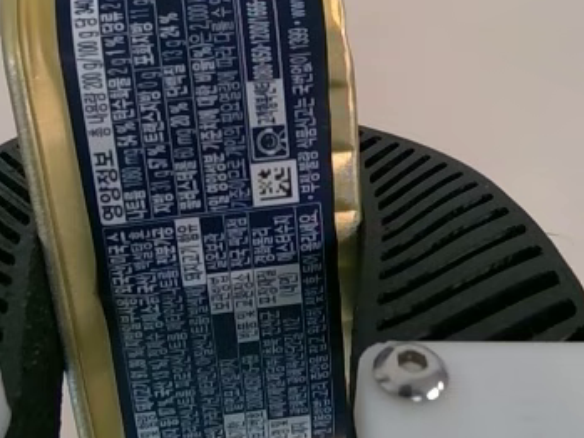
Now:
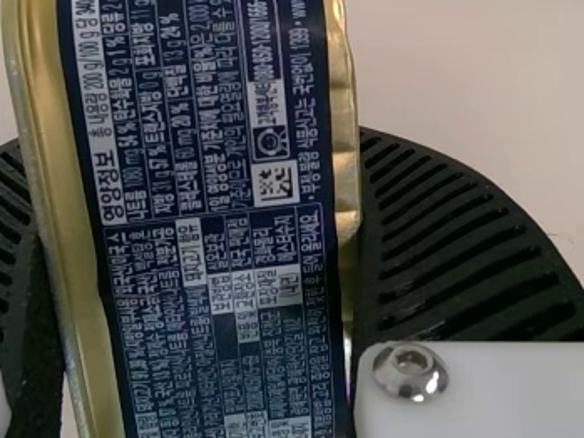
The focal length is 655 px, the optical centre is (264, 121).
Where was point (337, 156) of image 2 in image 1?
moved
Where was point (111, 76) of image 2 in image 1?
moved
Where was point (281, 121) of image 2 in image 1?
moved
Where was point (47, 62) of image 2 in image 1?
moved
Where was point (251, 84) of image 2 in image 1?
moved
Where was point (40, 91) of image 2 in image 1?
moved
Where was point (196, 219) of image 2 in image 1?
moved
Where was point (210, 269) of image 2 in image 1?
moved
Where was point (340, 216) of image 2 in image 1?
moved
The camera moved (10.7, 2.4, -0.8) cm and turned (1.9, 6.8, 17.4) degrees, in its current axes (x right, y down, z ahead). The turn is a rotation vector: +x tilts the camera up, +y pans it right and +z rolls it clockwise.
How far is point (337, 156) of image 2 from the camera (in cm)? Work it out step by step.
In image 1: it moved, so can't triangulate
Depth ≈ 9.6 cm
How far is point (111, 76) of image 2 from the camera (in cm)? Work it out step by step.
In image 1: it moved, so can't triangulate
Depth ≈ 9.0 cm
